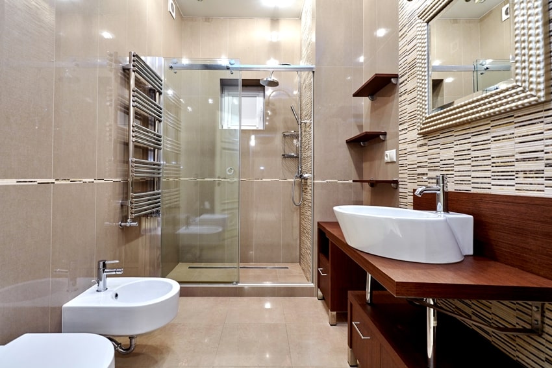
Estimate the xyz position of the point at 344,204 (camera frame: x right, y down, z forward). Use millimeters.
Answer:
(670, 197, 2492)

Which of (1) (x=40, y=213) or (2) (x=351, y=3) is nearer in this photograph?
(1) (x=40, y=213)

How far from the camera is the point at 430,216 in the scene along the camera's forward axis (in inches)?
44.1

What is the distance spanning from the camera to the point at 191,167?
8.17 ft

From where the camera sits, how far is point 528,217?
87 centimetres

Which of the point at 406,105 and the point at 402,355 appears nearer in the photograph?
the point at 402,355

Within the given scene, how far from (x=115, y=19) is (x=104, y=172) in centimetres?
103

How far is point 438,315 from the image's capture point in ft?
4.05

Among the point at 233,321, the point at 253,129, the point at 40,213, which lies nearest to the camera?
the point at 40,213

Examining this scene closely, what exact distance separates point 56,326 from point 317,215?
197 centimetres

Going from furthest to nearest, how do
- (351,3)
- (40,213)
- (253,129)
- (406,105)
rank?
(253,129), (351,3), (406,105), (40,213)

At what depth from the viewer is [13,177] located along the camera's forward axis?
974mm

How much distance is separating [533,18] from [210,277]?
8.78 feet

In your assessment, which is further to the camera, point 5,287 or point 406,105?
point 406,105

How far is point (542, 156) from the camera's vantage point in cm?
85

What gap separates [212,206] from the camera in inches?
98.7

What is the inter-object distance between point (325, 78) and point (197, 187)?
1661 millimetres

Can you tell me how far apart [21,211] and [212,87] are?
185cm

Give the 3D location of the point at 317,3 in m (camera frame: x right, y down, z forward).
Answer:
(0.41, -1.77, 2.51)

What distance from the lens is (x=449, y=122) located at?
4.09ft

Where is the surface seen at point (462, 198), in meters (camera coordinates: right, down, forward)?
(0.85, 0.07, 1.17)

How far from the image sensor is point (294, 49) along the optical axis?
346cm

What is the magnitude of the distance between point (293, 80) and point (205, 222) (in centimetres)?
212
